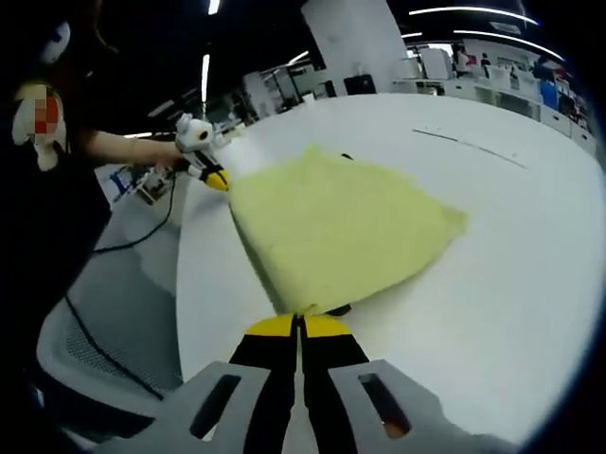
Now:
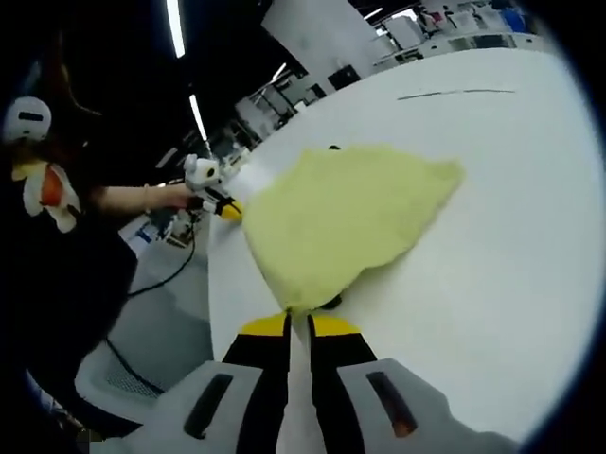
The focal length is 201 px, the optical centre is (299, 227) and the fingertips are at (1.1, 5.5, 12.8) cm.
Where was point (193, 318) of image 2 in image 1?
[158, 287]
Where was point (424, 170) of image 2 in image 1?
[436, 210]
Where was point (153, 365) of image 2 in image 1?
[115, 337]
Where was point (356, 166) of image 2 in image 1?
[367, 183]
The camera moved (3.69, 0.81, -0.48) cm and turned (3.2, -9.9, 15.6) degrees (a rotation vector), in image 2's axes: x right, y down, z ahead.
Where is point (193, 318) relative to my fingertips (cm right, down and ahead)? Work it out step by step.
Match in image 1: (158, 287)
Lens distortion: too large to triangulate
Depth ≈ 27.9 cm
Right of the camera ≈ -17.8 cm
Down from the camera ≈ 15.3 cm
Offset = (right, down, depth) - fingertips = (-17.8, 15.3, 27.9) - (1.1, 5.5, 12.8) = (-18.9, 9.8, 15.1) cm
Would the fingertips close on that exact spot? no
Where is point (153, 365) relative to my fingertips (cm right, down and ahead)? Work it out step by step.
Match in image 1: (115, 337)
Lens distortion: large, but it has little effect on this depth
With the camera's turn undone = (115, 337) rotated by (-3.2, 9.9, -15.6) degrees = (198, 376)
Parallax in x = 198 - 153 = 45 px
Pixels from centre = 198 - 299 = -101 px
Depth = (focal length * move right - pixels from centre * move ahead) / parallax = (201 * 3.69 - (-101) * (-0.48)) / 45 = (741.69 - 48.48) / 45 = 693.21 / 45 = 15.4 cm
Right of the camera ≈ -18.1 cm
Down from the camera ≈ 17.2 cm
Offset = (right, down, depth) - fingertips = (-18.1, 17.2, 15.4) - (1.1, 5.5, 12.8) = (-19.2, 11.7, 2.6) cm
Would the fingertips close on that exact spot? no
